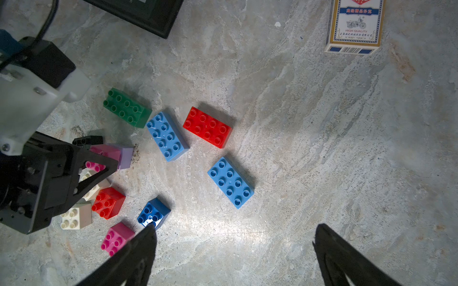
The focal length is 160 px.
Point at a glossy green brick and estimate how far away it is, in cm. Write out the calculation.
Position in the image: (118, 103)
Edges: (120, 117), (132, 99)
Apparent span = sqrt((132 - 120)^2 + (117 - 99)^2) = 22 px
Actual span: about 3.2 cm
Depth = focal length * actual span / apparent span = 160 * 3.2 / 22 = 23.3 cm
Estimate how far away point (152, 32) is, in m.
0.25
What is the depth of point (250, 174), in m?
0.23
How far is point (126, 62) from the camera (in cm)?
26.1
